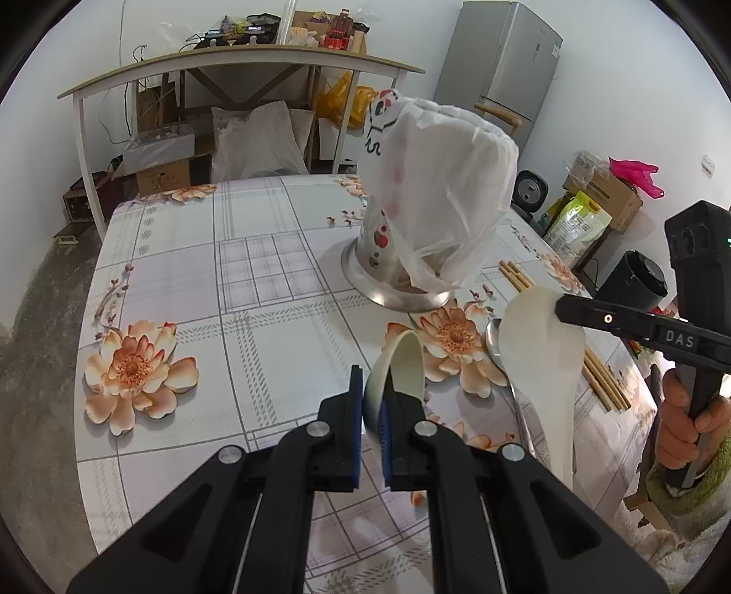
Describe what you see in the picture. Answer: My black gripper is over a table with a flower-patterned cloth, which holds a metal stand covered by a white plastic bag, some pale spoon-like utensils and wooden sticks, while a hand holds another black device on the right.
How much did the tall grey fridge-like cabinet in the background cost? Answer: I can't tell from the photo.
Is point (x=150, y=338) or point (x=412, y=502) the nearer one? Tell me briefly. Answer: Point (x=412, y=502), it seems.
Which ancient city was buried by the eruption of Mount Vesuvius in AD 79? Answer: Pompeii.
